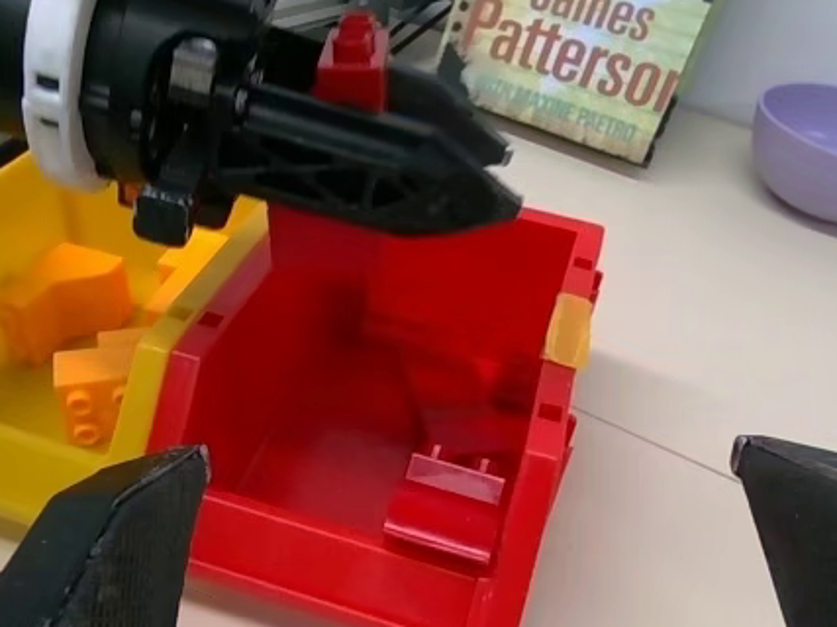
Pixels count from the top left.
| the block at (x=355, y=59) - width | 0.6 inches |
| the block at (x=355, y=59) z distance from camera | 7.2 inches |
